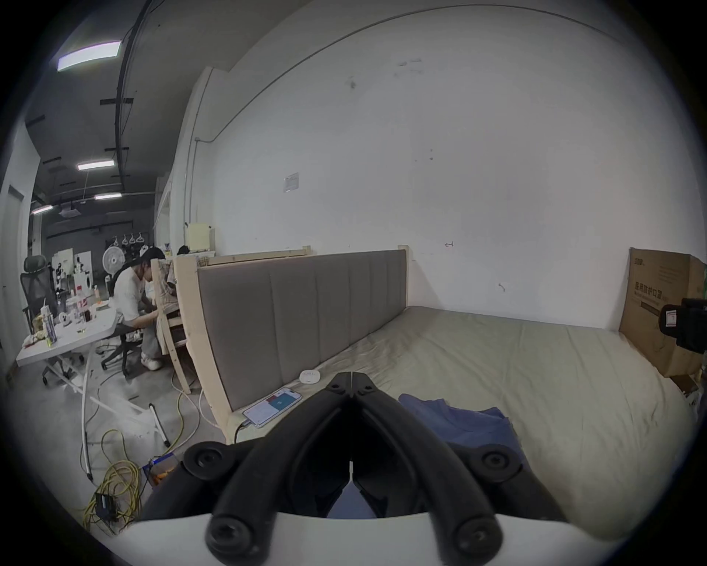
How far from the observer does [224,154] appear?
268.3 centimetres

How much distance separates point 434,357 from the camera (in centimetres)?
67.4

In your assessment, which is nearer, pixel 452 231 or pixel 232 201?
pixel 452 231

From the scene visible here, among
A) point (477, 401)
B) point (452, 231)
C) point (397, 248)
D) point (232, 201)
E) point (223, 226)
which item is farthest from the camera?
point (223, 226)

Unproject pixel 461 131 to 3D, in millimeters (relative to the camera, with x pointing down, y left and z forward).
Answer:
(-936, -662, 949)

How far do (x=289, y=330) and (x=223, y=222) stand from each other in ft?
10.227

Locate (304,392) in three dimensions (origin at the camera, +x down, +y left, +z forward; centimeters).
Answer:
(29.3, 13.2, 50.6)

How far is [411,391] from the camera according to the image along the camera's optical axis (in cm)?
50.5

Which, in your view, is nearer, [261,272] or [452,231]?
[261,272]

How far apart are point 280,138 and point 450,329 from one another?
2.370 metres

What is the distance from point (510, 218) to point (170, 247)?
4.638 meters

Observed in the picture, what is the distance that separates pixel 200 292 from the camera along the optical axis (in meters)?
0.342

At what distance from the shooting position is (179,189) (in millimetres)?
2767

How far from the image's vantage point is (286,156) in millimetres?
1803

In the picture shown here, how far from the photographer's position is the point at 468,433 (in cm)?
33.0

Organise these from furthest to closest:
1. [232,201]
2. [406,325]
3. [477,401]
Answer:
[232,201] → [406,325] → [477,401]

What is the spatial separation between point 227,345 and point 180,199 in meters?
4.214

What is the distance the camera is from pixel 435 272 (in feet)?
4.037

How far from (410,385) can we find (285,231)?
1825mm

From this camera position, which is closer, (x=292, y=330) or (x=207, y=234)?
(x=292, y=330)

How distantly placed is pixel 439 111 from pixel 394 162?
1.617 feet

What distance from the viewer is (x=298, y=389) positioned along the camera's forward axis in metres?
0.518

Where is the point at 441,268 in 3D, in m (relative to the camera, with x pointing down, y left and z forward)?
(-0.095, -0.534, 1.207)
